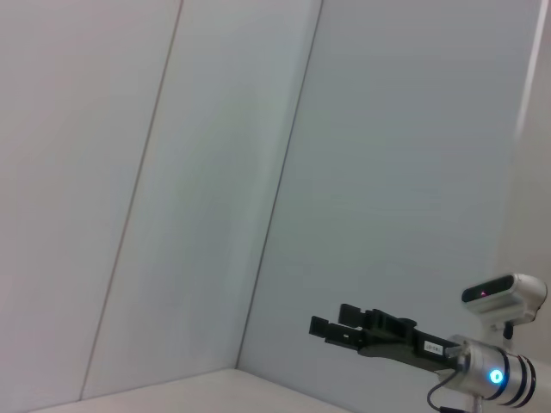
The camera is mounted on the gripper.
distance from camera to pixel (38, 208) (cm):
52.1
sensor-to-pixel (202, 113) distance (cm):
73.0
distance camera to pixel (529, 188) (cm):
163.6
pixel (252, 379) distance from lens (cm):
91.5
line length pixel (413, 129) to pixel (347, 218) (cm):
18.7
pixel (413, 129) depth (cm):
88.0
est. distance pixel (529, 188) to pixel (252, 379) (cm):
115.7
